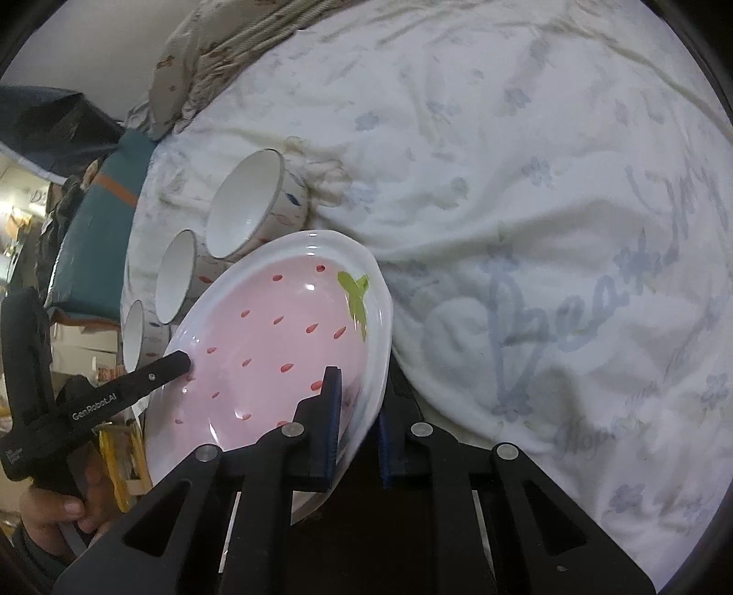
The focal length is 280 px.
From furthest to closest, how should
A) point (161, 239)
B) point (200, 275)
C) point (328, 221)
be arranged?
point (161, 239), point (200, 275), point (328, 221)

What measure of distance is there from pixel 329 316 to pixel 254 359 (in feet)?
0.21

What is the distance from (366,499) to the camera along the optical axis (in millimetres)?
157

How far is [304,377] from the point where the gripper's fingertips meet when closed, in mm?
34

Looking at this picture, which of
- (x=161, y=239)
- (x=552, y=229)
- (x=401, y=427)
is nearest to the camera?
(x=401, y=427)

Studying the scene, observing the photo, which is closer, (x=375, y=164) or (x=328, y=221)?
(x=375, y=164)

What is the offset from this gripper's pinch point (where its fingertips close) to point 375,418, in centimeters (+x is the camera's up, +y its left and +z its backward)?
(-0.4, -0.6, 3.5)

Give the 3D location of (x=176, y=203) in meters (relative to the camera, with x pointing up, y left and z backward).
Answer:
(0.185, 0.328, -0.418)

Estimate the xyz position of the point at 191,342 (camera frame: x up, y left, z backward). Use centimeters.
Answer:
(-3.0, 13.1, -19.8)

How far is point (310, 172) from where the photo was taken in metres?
0.24

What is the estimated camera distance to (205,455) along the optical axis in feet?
0.20

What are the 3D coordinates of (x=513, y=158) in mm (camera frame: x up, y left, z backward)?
(93, -100, -140)

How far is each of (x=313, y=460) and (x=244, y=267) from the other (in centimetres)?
15.2

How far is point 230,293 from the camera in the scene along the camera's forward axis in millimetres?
192

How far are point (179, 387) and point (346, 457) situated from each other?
0.523 feet

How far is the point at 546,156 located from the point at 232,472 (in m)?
0.22

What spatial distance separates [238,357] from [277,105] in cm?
33.9

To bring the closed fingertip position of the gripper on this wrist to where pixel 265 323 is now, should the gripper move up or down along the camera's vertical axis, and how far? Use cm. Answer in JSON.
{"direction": "up", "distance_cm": 2.4}

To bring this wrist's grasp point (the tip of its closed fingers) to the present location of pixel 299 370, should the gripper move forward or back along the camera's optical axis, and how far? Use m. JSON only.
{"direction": "forward", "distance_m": 0.022}

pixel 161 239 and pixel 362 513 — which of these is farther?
pixel 161 239

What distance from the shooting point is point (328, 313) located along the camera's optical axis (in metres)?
0.15

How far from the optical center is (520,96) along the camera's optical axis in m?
0.14

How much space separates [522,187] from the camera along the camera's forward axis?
13.5 cm

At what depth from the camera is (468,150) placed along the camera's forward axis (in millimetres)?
159

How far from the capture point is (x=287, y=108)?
291 millimetres

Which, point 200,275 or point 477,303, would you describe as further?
point 200,275

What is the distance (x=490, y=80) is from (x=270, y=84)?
374 millimetres
